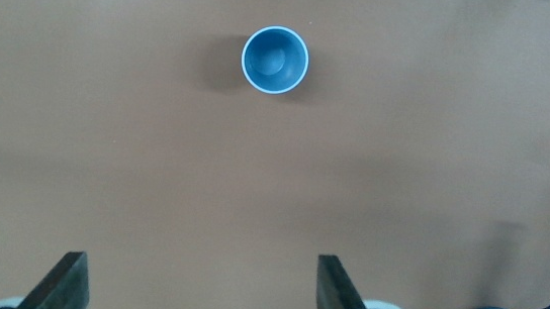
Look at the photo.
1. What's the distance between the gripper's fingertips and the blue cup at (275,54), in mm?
429 millimeters in a straight line.
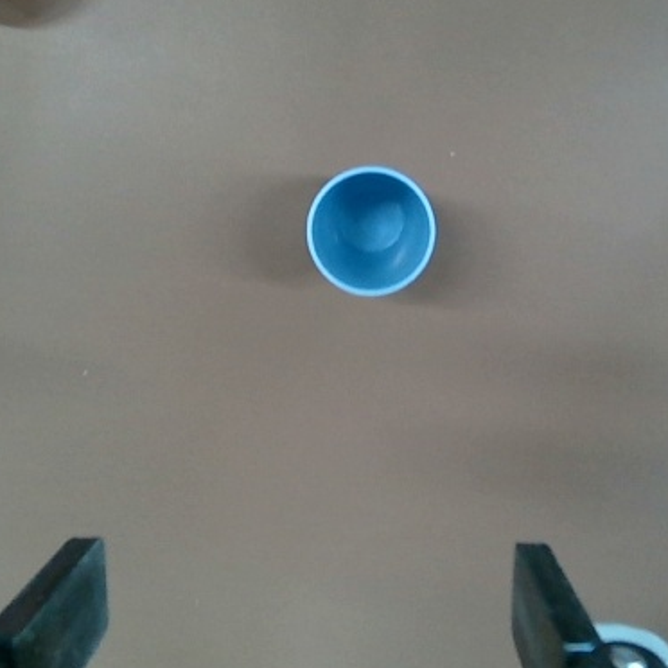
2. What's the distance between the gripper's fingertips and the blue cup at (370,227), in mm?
384 millimeters in a straight line.
